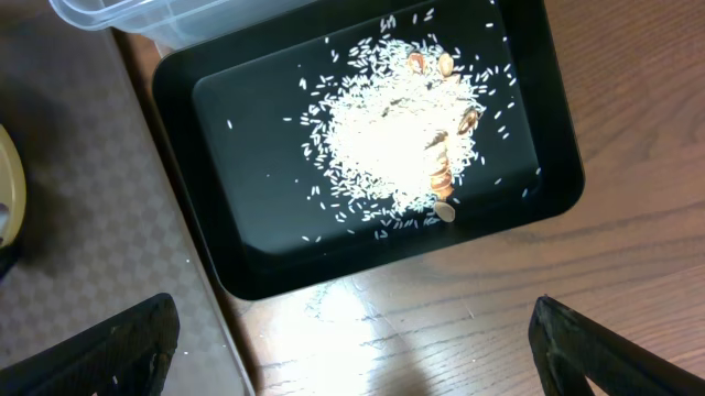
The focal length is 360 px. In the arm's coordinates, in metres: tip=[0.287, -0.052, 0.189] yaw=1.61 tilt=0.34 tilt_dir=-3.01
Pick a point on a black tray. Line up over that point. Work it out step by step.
Black tray: pixel (228, 78)
Where the gripper would land: (358, 216)
Offset right in the image: about -0.105 m
Offset up in the image: about 0.110 m
Image right, in the arm's axes = (cos(yaw), sin(yaw)) = (cos(1.61), sin(1.61)) = (-0.039, 0.999)
Image up, in the arm's axes = (-sin(yaw), cos(yaw)) = (-0.999, -0.039)
Move = offset right * image right + offset up * image up = -0.105 * (-0.039, 0.999) + 0.110 * (-0.999, -0.039) = (-0.106, -0.109) m
Goal = tip + move = (0.287, -0.052) + (-0.106, -0.109) = (0.181, -0.161) m
Distance to move = sqrt((-0.106)^2 + (-0.109)^2) = 0.152 m
Lined up to begin with (within 0.02 m)? 0.152 >= 0.02, so no
